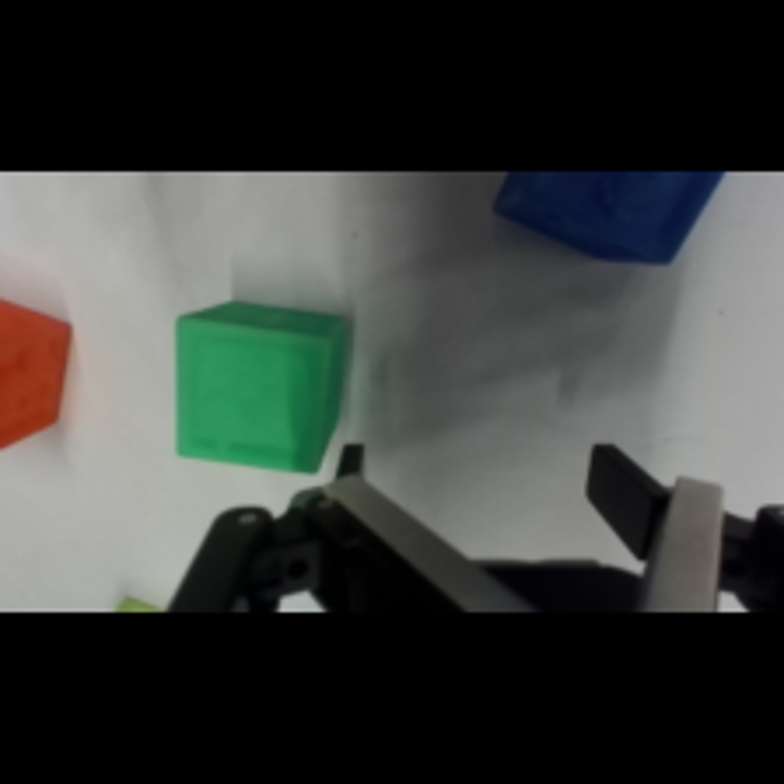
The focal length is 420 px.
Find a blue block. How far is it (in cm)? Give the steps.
Pixel: (610, 211)
Opposite edges: (509, 218), (694, 218)
Span in the image = 694 - 509 = 185 px
True span: about 6.3 cm
Depth = focal length * true span / span in the image = 420 * 6.3 / 185 = 14.3 cm
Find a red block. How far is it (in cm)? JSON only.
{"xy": [29, 369], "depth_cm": 18.1}
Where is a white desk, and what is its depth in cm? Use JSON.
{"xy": [456, 351], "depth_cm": 19.5}
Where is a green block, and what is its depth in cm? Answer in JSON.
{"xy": [260, 386], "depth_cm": 14.6}
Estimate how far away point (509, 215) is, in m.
0.171
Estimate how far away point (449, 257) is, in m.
0.184
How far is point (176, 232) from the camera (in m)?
0.185
